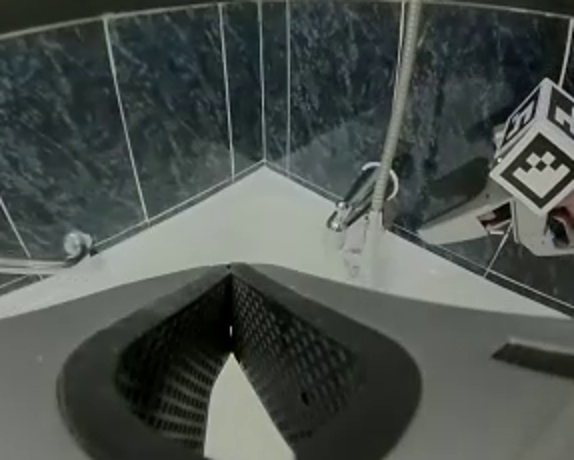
Of the spot at pixel <7, 103> and the spot at pixel <211, 61>, which is a longer way from the camera?
spot at pixel <211, 61>
i need the depth for the spot at pixel <465, 63>
Give it in cm. Just the number.
36.2
Is the spot at pixel <67, 175> set back farther from the camera than the spot at pixel <79, 277>?
no
